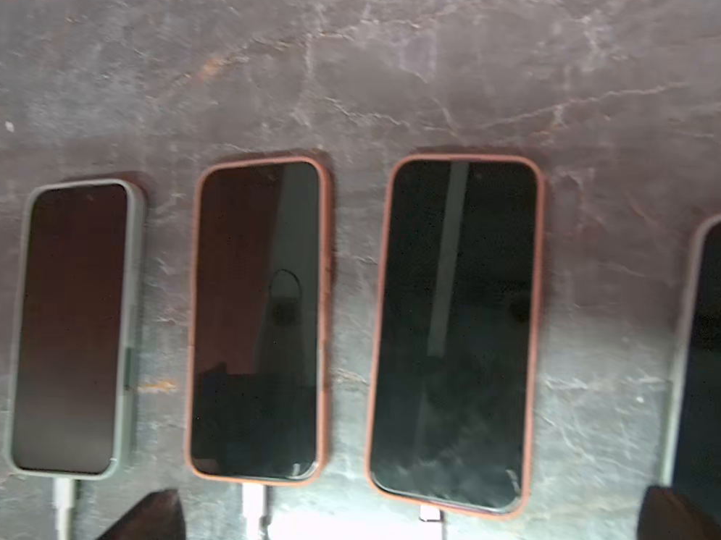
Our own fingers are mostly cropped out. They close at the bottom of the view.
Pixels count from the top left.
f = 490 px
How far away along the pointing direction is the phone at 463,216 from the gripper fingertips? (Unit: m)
0.152 m.

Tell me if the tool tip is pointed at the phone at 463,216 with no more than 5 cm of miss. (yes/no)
Yes.

